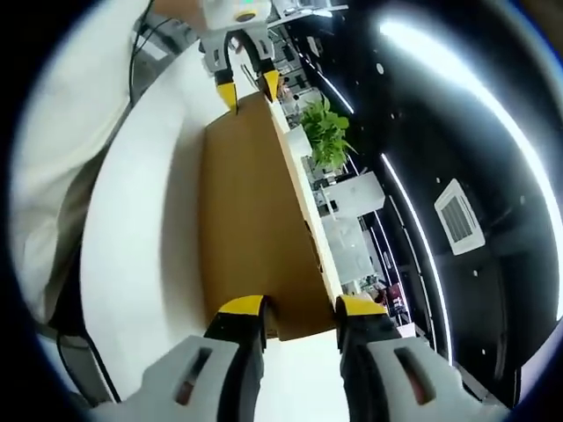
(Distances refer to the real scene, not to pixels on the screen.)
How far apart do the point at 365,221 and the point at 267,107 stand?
19.229 ft

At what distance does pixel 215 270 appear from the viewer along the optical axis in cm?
14.9

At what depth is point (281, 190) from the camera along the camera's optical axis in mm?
152

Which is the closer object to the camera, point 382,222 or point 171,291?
point 171,291

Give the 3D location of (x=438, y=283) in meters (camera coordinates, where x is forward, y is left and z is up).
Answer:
(2.881, -3.053, -1.482)

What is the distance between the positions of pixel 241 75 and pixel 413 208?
3961 millimetres

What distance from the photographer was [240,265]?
0.464 ft

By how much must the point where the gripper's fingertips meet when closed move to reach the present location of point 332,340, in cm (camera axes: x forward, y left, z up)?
(36.4, -10.6, -35.5)

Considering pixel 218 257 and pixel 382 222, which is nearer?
pixel 218 257

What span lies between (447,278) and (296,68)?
686.9 centimetres

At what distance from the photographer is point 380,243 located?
17.869 ft

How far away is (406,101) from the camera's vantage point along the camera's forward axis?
2111 mm

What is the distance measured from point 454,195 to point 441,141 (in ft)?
2.52

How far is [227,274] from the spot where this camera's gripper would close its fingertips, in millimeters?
71

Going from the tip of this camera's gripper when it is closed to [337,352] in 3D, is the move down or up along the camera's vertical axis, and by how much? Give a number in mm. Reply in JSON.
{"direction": "down", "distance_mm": 409}

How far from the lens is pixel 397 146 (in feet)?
10.32

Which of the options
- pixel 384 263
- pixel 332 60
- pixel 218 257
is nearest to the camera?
pixel 218 257

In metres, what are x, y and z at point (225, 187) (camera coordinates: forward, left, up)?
(0.177, 0.071, 0.027)

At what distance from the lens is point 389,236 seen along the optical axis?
5.31m

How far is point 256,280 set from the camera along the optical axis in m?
0.13

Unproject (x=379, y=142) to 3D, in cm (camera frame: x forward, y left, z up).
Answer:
(386.0, -199.4, 170.6)

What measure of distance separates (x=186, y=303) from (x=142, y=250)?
0.193ft

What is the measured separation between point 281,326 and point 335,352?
0.53 m

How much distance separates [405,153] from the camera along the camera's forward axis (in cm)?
298.1

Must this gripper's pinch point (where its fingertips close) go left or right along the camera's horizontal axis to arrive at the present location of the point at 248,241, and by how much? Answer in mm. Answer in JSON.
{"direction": "left", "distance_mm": 50}

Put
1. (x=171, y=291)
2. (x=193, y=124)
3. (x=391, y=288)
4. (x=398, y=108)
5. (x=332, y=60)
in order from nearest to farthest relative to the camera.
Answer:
(x=171, y=291)
(x=193, y=124)
(x=398, y=108)
(x=391, y=288)
(x=332, y=60)

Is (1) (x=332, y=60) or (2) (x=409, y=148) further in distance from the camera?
(1) (x=332, y=60)
